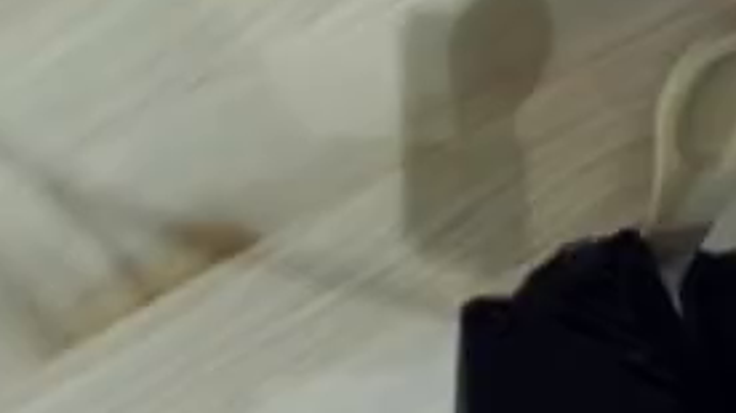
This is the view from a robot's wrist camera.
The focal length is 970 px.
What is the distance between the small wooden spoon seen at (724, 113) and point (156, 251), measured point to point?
16.6 centimetres
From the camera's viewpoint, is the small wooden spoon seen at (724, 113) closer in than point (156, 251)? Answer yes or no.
yes
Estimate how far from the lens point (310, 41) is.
25.6 centimetres
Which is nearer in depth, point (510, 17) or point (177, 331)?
point (510, 17)
